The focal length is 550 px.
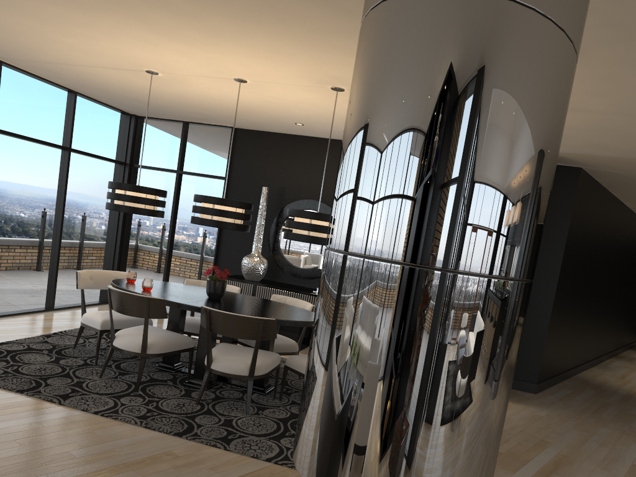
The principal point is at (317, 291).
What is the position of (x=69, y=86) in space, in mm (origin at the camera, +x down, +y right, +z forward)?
(-2402, -2916, 6443)

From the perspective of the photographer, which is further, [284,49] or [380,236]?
[284,49]

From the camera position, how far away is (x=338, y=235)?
137cm

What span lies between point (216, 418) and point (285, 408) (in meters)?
0.68

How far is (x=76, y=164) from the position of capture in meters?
6.97

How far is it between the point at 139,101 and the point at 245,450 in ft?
15.9

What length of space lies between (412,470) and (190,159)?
23.2 feet

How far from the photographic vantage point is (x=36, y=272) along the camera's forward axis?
21.9 ft

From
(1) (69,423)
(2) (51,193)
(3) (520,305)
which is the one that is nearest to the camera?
(3) (520,305)

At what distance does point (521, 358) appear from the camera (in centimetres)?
667

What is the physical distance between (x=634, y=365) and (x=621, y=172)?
17.3 feet

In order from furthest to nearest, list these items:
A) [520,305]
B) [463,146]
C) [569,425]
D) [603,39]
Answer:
[569,425] → [603,39] → [520,305] → [463,146]

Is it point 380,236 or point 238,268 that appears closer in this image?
point 380,236

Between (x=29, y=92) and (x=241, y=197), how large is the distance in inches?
108

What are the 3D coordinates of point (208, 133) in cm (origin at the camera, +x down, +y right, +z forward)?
(-218, -151, 757)

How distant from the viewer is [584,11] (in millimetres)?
1386

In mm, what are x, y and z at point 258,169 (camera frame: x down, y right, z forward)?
(-1640, -811, 7423)

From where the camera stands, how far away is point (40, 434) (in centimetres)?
344

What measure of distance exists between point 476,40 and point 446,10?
3.5 inches

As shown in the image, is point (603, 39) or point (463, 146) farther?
point (603, 39)

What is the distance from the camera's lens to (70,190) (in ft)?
22.8

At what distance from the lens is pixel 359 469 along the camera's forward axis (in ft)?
4.21

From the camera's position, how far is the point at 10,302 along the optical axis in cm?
637
